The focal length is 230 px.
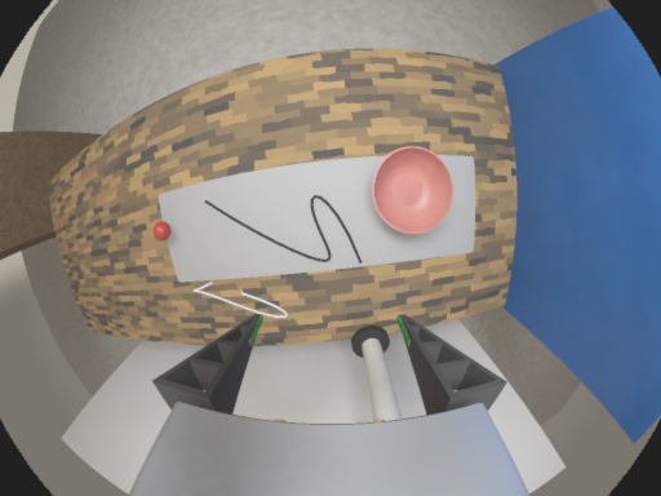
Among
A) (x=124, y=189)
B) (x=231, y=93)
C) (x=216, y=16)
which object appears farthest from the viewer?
(x=216, y=16)

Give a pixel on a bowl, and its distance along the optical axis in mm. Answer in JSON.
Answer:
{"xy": [412, 190], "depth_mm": 417}

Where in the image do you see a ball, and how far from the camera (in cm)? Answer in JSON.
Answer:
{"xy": [162, 230], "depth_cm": 39.8}

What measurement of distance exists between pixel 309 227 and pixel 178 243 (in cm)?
30.3

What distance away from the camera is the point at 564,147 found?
0.790 ft

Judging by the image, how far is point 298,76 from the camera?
355mm

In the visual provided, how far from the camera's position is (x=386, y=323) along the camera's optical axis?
0.505 m

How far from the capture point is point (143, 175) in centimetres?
39.7

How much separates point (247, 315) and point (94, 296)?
0.630 metres

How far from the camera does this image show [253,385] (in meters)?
0.647

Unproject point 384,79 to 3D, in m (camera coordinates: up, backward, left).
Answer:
(0.326, -0.357, -0.104)

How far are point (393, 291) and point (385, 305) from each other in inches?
1.48

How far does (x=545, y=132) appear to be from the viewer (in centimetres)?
27.8

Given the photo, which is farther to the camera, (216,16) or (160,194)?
(216,16)

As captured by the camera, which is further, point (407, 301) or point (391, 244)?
point (407, 301)

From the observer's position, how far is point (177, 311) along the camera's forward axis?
49.7 cm

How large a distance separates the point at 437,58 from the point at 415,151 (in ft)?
0.803

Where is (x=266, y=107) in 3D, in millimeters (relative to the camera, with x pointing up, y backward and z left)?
(266, -372, 121)

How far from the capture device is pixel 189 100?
356 mm
